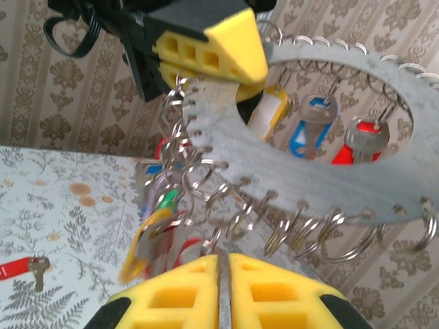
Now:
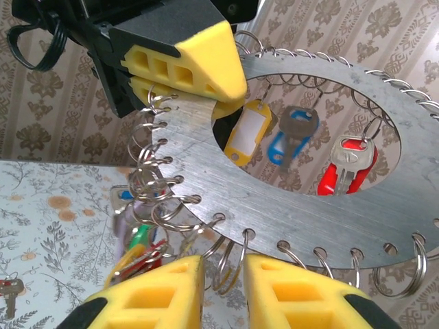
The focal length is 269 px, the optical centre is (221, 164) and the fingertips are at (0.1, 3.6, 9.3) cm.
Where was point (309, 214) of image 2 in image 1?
[326, 180]
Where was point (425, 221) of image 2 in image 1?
[434, 188]
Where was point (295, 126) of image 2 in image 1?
[314, 113]
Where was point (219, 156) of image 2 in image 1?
[244, 130]
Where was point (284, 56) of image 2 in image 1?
[302, 44]
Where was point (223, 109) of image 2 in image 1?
[245, 92]
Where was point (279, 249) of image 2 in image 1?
[298, 207]
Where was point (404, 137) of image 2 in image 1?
[416, 115]
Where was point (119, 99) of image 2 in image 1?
[147, 84]
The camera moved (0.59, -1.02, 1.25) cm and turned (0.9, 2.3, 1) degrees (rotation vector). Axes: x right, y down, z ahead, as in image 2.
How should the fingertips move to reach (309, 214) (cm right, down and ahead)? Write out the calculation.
Match in image 1: (326, 180)
Lens distortion: small
With the camera's turn undone = (326, 180) rotated by (-0.9, -2.3, -1) degrees = (314, 182)
Parallax in y = 182 - 214 = -32 px
Pixels from centre = 182 - 164 = 18 px
Depth = (focal length * move down - pixels from centre * move ahead) / parallax = (269 * (-1.02) - 18 * 1.25) / (-32) = (-274.38 - 22.5) / (-32) = -296.88 / (-32) = 9.3 cm
Right of the camera = (x - centre x) * depth / focal length = (309 - 221) * 9.3 / 269 = 3.0 cm
Down from the camera = (y - centre y) * depth / focal length = (214 - 164) * 9.3 / 269 = 1.7 cm
From the fingertips = (right, down, depth) - fingertips = (3.0, 1.7, 9.3) - (0.1, 3.6, 9.3) = (2.9, -1.9, 0.0) cm
Between the fingers? maybe
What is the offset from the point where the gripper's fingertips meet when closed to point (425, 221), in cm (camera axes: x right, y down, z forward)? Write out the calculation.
Match in image 1: (434, 188)
Lens distortion: small
With the camera's turn undone = (434, 188) rotated by (-0.9, -2.3, -1) degrees = (418, 188)
Parallax in y = 188 - 221 = -33 px
Pixels from centre = 188 - 164 = 24 px
Depth = (focal length * move down - pixels from centre * move ahead) / parallax = (269 * (-1.02) - 24 * 1.25) / (-33) = (-274.38 - 30) / (-33) = -304.38 / (-33) = 9.2 cm
Right of the camera = (x - centre x) * depth / focal length = (425 - 221) * 9.2 / 269 = 7.0 cm
Down from the camera = (y - centre y) * depth / focal length = (221 - 164) * 9.2 / 269 = 1.9 cm
From the fingertips = (right, down, depth) - fingertips = (7.0, 1.9, 9.2) - (0.1, 3.6, 9.3) = (6.9, -1.7, -0.1) cm
Between the fingers? no
